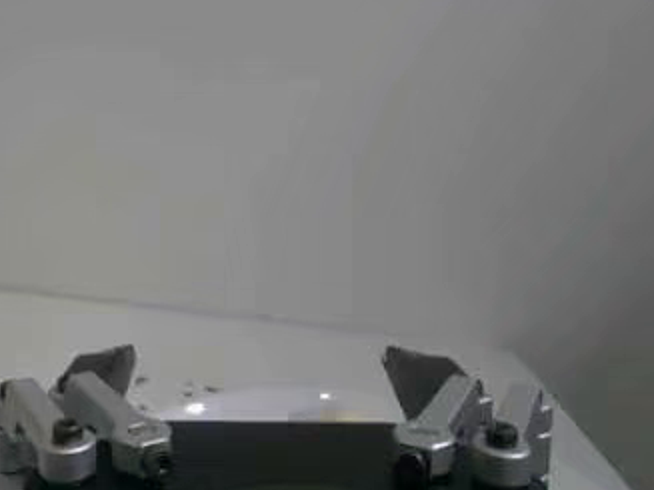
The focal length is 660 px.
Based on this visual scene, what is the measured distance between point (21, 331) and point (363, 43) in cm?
39.3

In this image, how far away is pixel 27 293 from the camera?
0.62 metres

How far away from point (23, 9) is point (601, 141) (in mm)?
535

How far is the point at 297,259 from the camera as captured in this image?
631mm

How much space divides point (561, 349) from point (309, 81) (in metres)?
0.35

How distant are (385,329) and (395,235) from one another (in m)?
0.10

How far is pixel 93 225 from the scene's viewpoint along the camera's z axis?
61.2cm

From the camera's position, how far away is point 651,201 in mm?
629

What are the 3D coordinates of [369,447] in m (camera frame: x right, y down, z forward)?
(0.009, 0.049, 0.164)

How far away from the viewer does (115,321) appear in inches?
23.42

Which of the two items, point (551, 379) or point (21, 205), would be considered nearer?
point (21, 205)

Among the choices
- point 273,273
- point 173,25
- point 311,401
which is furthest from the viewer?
point 273,273

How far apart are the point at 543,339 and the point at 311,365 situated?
23.6cm

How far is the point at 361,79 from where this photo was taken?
1.931 ft

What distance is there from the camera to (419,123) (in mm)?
602

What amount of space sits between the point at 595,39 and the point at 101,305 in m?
0.51

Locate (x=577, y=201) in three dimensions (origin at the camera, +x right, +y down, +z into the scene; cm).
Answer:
(22.2, -4.1, 62.7)

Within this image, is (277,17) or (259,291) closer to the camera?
(277,17)

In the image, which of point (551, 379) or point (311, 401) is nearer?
point (311, 401)

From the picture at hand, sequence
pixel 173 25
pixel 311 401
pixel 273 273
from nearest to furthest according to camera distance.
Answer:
pixel 311 401
pixel 173 25
pixel 273 273

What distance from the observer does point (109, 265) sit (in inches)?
24.55

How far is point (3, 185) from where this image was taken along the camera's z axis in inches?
23.52

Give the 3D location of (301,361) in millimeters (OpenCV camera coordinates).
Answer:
(-25, 99, 573)
